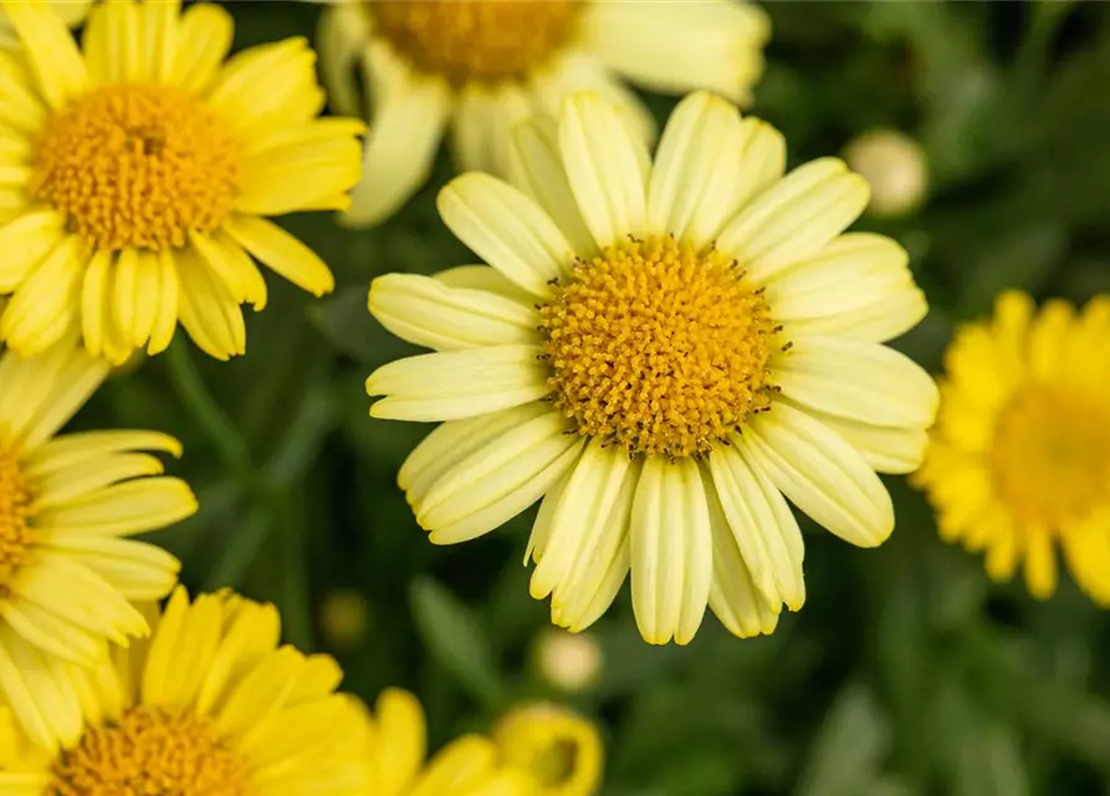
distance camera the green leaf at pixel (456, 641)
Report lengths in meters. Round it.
The range from the camera to the green leaf at pixel (456, 641) is 0.20 m.
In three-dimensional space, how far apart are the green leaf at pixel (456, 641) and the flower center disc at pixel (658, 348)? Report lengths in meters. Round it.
As the crow flies, the green leaf at pixel (456, 641) to the flower center disc at pixel (658, 348) is 0.05 m.
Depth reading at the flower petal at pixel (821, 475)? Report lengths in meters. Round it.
By my estimate, the flower petal at pixel (821, 475) is 0.17 m from the camera.
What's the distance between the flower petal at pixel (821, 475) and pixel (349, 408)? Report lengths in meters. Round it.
Measured in 3D, the distance from the flower petal at pixel (821, 475) to pixel (349, 408) is 0.06 m.
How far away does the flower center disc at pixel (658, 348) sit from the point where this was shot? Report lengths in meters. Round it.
The depth at the flower center disc at pixel (658, 348) is 0.17 m.
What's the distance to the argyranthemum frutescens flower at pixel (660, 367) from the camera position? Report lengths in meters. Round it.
The distance from the camera to the argyranthemum frutescens flower at pixel (660, 367) is 0.17 m.
